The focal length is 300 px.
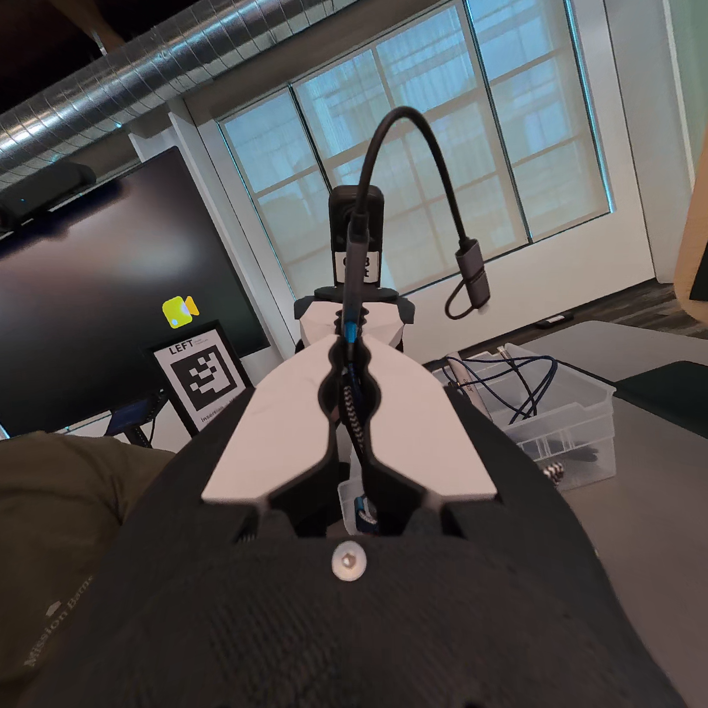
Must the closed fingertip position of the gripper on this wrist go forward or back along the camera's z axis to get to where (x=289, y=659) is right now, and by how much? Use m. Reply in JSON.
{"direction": "back", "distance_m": 0.105}

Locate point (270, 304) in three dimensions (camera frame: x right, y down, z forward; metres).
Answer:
(-0.777, -0.461, 2.763)

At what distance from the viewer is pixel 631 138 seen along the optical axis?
246.9 cm

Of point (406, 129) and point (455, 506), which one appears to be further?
point (406, 129)

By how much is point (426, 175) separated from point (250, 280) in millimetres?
1845

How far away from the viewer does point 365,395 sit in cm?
10.4

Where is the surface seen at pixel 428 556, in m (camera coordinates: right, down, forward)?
(0.013, 0.035, 0.051)

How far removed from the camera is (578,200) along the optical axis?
268.2 cm

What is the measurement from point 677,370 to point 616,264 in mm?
3128

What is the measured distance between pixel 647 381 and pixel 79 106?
3.140 meters

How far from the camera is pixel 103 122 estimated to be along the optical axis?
2057mm

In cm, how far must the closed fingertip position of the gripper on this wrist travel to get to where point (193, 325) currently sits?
154.0

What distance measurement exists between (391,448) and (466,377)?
414 mm

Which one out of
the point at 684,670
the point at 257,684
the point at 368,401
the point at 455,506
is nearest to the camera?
the point at 257,684

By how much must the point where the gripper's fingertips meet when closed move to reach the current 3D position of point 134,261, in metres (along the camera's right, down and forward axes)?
(-1.037, -0.429, 1.257)

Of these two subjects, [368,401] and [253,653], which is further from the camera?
[368,401]

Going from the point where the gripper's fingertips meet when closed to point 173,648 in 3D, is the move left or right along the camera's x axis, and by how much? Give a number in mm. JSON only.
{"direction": "left", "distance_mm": 24}

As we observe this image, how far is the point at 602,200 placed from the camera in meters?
2.672

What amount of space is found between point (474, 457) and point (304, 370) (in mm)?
59

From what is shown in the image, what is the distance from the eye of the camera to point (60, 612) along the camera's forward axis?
27.3 centimetres

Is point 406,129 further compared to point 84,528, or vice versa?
point 406,129

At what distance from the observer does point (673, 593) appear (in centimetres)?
20.7

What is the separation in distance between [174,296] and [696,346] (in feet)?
5.630

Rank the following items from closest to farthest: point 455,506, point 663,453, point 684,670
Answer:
1. point 455,506
2. point 684,670
3. point 663,453

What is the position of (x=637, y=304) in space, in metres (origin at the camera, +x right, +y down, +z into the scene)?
(2.357, -0.415, 2.467)

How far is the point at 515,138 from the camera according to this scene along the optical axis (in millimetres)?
2605

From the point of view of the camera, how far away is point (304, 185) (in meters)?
2.747
